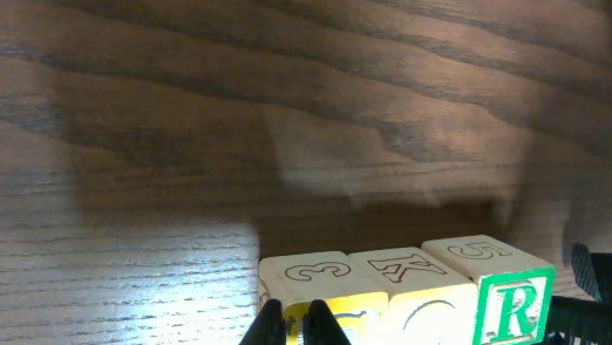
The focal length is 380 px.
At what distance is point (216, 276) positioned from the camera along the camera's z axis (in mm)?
117

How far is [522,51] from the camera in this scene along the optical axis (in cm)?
14.0

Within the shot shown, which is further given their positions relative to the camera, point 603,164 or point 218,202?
point 603,164

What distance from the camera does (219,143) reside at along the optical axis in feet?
0.363

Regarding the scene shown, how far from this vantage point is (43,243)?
0.100 m

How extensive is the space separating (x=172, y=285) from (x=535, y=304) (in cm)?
11.5

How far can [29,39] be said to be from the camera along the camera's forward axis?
0.300 ft

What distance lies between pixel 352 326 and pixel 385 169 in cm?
5.3

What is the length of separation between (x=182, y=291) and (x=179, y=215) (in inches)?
0.96

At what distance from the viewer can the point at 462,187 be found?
14.2 cm

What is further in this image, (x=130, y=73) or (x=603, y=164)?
(x=603, y=164)

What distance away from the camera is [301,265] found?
11.6cm

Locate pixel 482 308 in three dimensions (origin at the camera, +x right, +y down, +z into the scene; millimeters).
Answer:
(53, 41, 115)

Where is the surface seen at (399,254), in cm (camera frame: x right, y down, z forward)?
(3.2, 2.8, 13.1)

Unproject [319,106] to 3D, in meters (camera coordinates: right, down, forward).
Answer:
(0.004, -0.020, 0.119)

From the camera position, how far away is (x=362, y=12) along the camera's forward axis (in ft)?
0.387

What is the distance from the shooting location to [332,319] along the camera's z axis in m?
0.081

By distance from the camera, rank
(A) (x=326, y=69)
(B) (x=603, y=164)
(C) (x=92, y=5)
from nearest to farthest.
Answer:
(C) (x=92, y=5) → (A) (x=326, y=69) → (B) (x=603, y=164)

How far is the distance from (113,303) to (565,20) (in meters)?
0.182

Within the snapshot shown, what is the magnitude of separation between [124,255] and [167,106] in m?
0.045

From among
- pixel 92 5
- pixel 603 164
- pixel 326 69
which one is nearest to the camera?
pixel 92 5

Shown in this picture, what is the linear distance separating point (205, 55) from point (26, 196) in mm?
61
